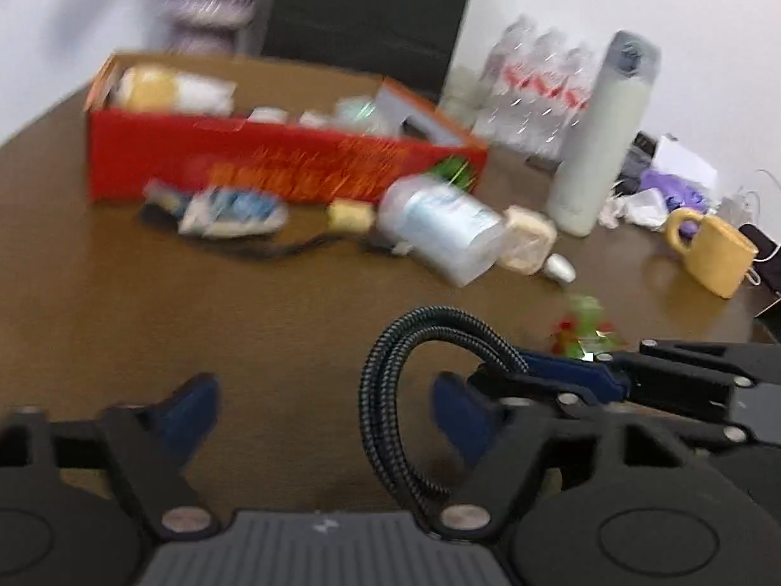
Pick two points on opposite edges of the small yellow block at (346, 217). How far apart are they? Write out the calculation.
Actual size ≈ 3.7 cm
Edge pixels: (327, 215), (375, 220)
Size in the image = √((375 - 327)² + (220 - 215)²) = 48 px
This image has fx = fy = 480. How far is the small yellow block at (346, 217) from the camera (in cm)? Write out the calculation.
Distance from the camera = focal length · actual size / size in the image = 480 · 3.7 / 48 = 37.0 cm
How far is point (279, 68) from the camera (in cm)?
51.4
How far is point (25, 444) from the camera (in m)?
0.077
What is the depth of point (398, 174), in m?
0.375
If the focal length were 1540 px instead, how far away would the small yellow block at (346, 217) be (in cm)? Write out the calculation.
Distance from the camera = focal length · actual size / size in the image = 1540 · 3.7 / 48 = 118.7 cm
